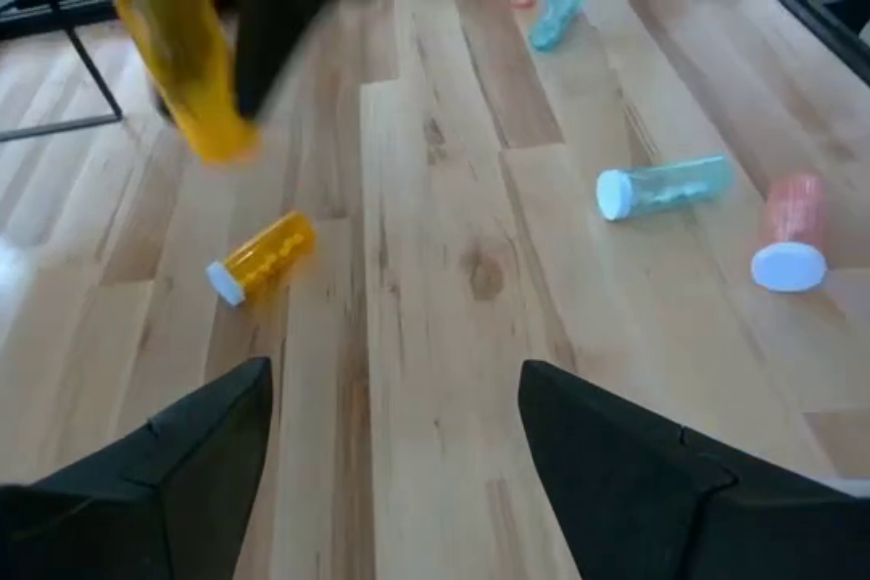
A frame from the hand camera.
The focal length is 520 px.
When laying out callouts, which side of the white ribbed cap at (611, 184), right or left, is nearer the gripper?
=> Left.
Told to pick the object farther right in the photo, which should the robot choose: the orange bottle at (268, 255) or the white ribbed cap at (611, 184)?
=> The white ribbed cap.
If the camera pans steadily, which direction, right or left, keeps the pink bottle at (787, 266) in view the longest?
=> Right.
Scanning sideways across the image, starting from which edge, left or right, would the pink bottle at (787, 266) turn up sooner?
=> Right.
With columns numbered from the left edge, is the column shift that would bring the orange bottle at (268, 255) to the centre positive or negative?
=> Positive.
